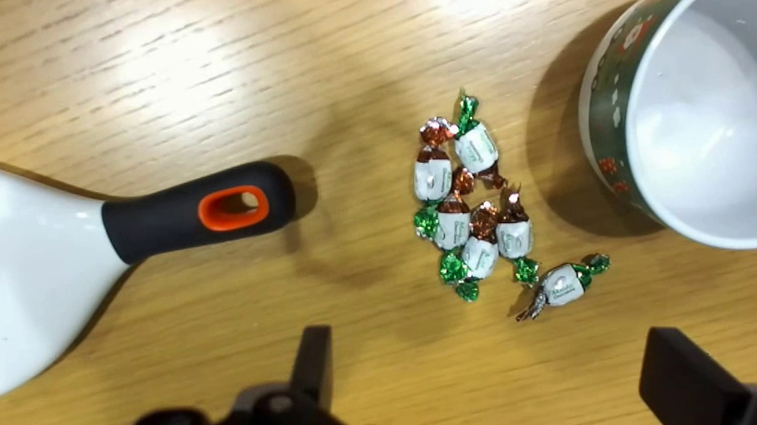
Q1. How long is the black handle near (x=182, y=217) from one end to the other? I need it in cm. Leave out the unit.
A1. 10.1

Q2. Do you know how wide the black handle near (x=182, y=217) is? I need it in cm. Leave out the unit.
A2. 3.3

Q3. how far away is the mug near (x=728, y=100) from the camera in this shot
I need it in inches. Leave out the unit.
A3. 12.0

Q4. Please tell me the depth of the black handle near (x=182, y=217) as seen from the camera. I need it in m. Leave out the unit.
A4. 0.290

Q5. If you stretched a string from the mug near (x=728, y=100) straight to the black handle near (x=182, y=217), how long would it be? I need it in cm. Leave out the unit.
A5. 29.1

